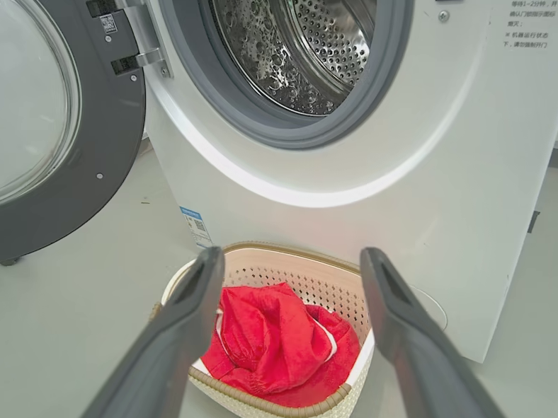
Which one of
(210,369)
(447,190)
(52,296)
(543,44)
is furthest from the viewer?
(52,296)

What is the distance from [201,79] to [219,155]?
12.0 cm

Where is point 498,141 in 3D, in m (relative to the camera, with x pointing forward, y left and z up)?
(0.338, -0.209, 0.065)

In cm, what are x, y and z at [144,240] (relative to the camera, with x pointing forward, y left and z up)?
(101.1, 39.5, -9.4)

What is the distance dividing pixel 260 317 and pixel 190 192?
293mm

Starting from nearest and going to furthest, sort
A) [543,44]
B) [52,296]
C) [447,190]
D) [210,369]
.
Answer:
[543,44] → [447,190] → [210,369] → [52,296]

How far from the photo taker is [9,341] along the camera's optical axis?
0.742 metres

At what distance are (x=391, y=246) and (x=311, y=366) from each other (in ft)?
0.674

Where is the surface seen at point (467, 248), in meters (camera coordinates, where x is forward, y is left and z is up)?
(0.414, -0.227, -0.048)

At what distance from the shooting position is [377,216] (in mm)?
465

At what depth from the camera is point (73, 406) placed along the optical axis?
22.38 inches

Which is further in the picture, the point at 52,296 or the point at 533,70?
the point at 52,296

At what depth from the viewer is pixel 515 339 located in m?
0.557

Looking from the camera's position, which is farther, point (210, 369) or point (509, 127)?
point (210, 369)

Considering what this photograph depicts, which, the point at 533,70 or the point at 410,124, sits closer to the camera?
the point at 533,70

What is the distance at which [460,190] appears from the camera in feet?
1.259

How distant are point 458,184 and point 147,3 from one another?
19.13 inches

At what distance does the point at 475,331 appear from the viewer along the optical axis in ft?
1.550

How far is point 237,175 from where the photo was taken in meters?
0.591

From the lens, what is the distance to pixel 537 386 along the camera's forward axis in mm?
483

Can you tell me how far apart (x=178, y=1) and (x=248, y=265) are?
41.6cm

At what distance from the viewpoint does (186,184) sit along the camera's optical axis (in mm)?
685

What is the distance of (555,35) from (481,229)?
196mm
